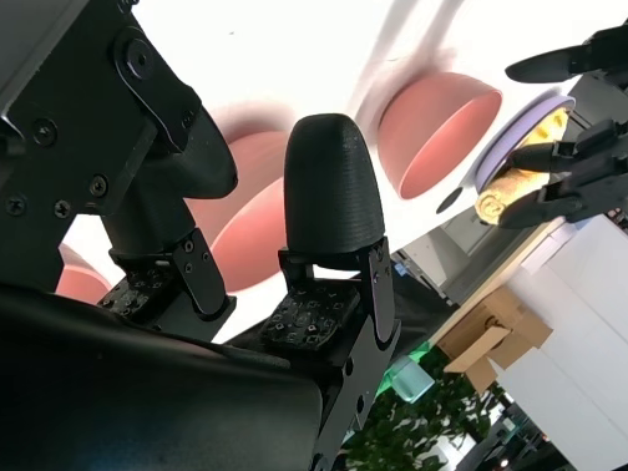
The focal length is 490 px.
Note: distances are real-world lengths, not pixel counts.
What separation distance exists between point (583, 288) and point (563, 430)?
2.428 feet

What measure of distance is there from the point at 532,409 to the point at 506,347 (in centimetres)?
41.9

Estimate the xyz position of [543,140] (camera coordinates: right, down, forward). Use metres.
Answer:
(0.321, -0.133, 0.678)

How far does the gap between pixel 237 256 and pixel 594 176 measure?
0.788 feet

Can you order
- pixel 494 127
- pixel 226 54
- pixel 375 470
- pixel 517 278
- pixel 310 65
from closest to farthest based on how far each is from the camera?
pixel 226 54 < pixel 310 65 < pixel 494 127 < pixel 517 278 < pixel 375 470

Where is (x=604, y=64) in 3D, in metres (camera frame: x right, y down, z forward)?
(0.165, -0.097, 0.274)

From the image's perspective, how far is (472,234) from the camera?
2047mm

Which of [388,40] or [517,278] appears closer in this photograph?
[388,40]

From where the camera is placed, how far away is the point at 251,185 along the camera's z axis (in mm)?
288

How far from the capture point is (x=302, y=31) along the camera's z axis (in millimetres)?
283

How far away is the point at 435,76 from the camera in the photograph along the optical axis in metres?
0.412

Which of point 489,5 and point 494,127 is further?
point 494,127

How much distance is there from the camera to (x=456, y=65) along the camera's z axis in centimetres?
44.7

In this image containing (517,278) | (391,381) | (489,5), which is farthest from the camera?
(517,278)

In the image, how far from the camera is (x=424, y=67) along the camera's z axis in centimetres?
40.9

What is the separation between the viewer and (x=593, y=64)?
0.277 m

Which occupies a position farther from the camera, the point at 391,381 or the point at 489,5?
the point at 391,381

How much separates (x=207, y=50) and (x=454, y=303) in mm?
1110

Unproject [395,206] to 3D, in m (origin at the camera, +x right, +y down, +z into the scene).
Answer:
(0.103, -0.036, 0.616)

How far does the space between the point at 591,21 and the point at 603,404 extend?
2.085m

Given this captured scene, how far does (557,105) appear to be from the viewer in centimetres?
66.6

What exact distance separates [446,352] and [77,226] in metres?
2.118

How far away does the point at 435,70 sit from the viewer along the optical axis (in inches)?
16.82
